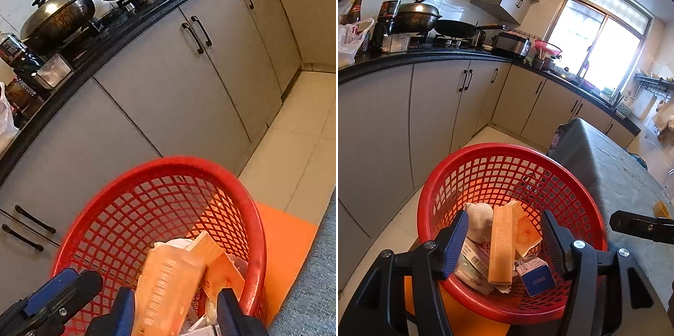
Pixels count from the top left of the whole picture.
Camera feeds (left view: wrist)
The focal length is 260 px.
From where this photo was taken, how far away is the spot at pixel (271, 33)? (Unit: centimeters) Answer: 111.0cm
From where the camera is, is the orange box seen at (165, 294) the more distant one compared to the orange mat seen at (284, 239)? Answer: No
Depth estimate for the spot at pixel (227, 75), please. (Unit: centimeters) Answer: 95.4cm
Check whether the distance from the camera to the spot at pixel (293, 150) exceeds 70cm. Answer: Yes
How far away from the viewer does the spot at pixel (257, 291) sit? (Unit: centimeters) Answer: 12.3cm
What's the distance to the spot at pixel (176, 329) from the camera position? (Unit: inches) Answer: 8.1in
